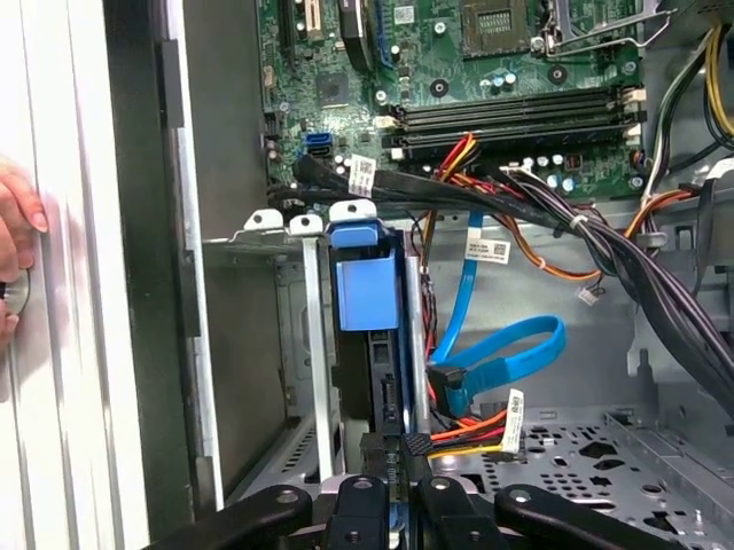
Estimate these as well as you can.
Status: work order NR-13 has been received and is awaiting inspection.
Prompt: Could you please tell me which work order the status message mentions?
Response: The status message mentions work order NR-13.

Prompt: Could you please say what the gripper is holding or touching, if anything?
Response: Apparently a small black connector

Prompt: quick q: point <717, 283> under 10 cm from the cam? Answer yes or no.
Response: No

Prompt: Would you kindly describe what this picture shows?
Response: A black gripper reaches into an open computer case containing a green circuit board, bundles of cables and a drive bay with blue plastic parts, while a person's hand is visible at the left edge.

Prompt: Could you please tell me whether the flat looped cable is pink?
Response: No, it's blue.

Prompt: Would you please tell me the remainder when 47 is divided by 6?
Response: The remainder is 5.

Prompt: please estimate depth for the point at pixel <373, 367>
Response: 17.4 cm

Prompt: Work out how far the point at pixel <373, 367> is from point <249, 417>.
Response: 10.6 cm

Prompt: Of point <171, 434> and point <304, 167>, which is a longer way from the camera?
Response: Point <304, 167>

